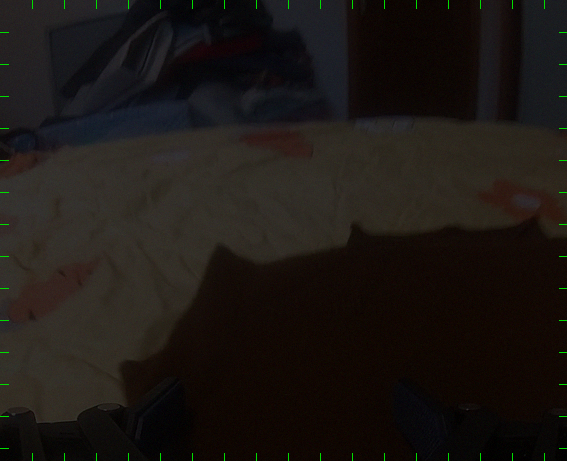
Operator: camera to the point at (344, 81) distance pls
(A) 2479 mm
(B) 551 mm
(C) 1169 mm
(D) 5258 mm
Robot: (A)
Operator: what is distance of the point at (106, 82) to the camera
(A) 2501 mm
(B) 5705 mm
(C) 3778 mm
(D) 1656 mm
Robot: (D)
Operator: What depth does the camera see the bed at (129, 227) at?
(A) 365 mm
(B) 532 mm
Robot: (A)
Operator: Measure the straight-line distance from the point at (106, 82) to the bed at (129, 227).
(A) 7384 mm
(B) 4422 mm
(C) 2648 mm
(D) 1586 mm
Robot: (D)
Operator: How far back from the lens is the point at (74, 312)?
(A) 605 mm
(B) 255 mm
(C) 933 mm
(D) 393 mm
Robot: (B)
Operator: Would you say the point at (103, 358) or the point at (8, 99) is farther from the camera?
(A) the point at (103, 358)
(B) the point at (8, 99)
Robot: (B)
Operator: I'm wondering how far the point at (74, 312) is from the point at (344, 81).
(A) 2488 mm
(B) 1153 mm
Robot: (A)
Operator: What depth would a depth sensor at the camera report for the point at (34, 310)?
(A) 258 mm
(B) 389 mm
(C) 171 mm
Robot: (A)
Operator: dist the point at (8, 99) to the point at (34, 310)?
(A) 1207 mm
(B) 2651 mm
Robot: (B)
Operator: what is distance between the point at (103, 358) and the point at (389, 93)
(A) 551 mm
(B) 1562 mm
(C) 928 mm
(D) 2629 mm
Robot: (D)
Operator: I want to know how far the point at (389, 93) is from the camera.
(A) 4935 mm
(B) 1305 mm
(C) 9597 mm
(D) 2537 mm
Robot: (D)
